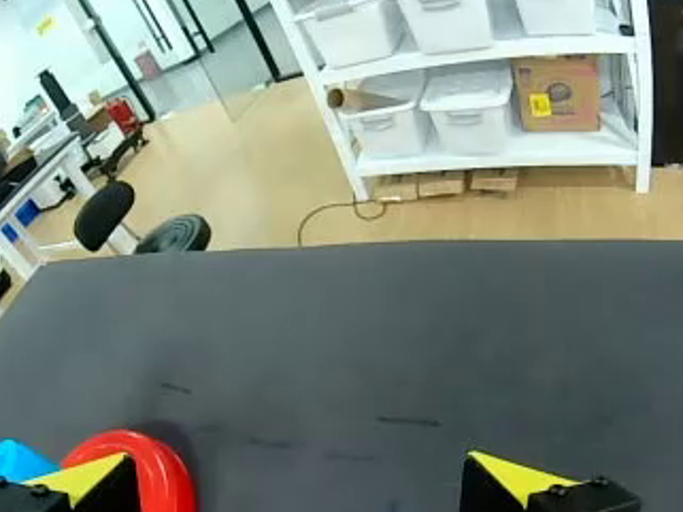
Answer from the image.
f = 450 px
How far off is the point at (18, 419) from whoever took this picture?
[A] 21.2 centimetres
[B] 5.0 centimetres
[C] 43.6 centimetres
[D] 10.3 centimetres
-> C
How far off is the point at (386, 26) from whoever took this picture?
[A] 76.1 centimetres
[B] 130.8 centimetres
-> B
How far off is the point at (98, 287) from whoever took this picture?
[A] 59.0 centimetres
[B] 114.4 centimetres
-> A
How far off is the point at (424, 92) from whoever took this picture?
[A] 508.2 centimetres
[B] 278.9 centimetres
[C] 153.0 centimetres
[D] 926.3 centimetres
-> C
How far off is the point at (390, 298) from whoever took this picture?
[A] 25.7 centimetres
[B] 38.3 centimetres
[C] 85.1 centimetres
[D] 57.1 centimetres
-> B
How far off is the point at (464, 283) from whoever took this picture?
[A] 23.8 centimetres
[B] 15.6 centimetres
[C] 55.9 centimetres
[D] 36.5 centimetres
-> D
